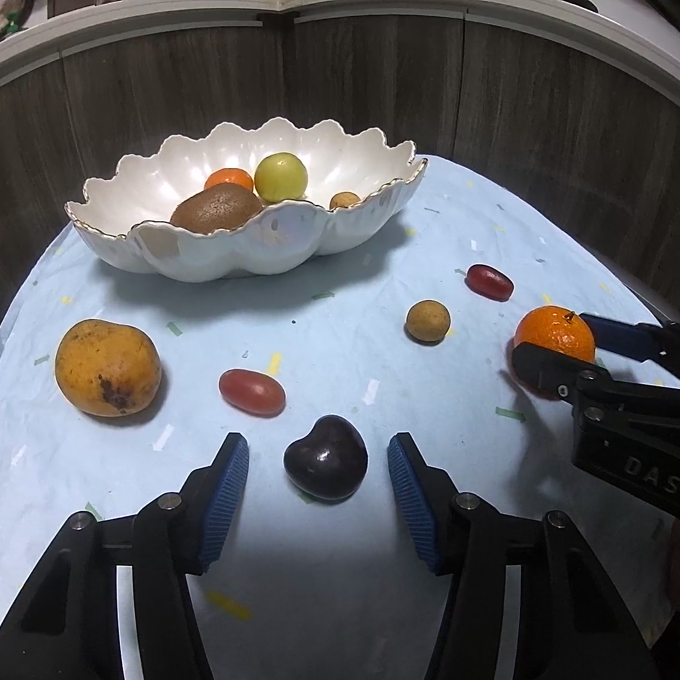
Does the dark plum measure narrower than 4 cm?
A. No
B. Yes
B. Yes
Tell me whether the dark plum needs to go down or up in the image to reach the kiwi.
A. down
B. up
B. up
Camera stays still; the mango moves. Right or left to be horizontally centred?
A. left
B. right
B. right
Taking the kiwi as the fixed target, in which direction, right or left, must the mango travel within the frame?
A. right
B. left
A. right
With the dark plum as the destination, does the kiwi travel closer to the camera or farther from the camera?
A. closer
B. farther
A. closer
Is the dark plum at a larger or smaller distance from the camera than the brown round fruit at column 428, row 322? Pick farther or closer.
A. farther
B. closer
B. closer
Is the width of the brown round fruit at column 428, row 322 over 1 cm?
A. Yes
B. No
A. Yes
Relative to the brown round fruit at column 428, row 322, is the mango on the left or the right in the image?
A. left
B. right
A. left
